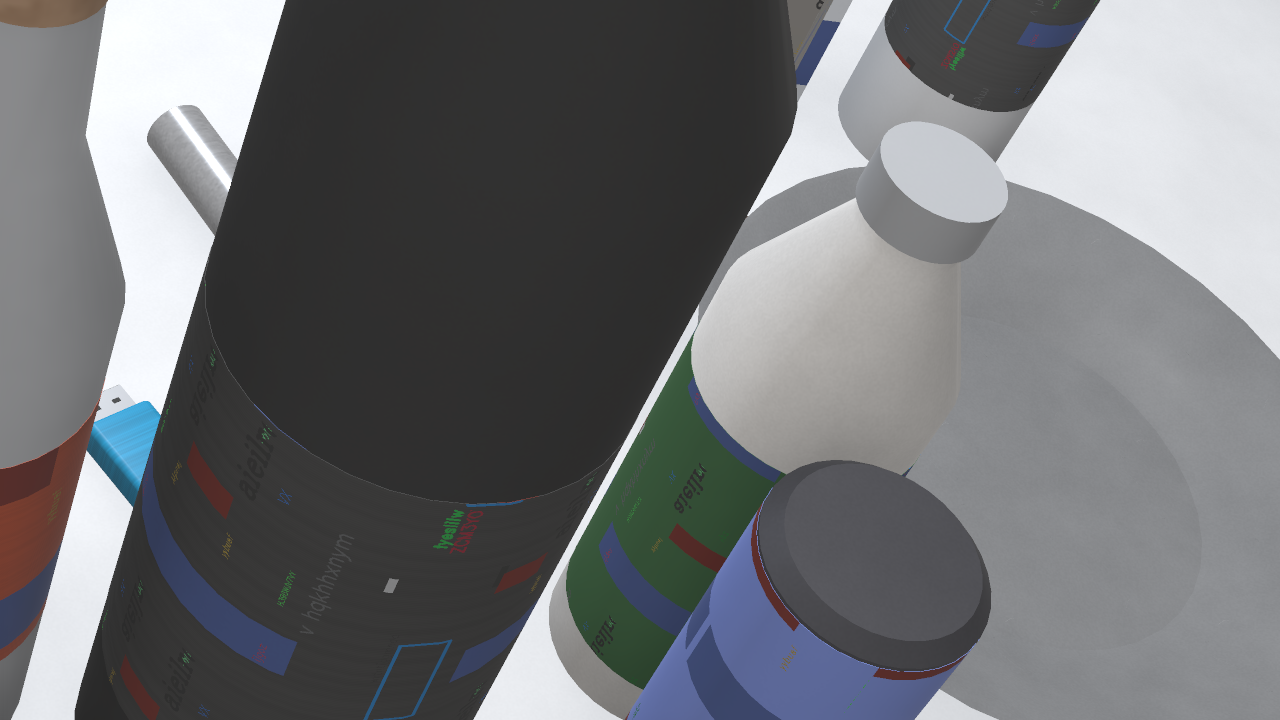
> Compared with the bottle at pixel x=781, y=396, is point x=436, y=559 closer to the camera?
Yes
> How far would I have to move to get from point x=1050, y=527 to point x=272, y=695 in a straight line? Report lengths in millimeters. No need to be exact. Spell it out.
Three hundred two millimetres
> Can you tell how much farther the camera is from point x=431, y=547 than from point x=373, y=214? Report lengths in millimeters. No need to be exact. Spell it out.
Fifty-three millimetres
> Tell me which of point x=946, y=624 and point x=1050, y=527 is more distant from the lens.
Point x=1050, y=527
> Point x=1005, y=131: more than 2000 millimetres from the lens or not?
No
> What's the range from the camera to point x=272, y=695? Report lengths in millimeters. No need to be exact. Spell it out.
Four hundred forty millimetres
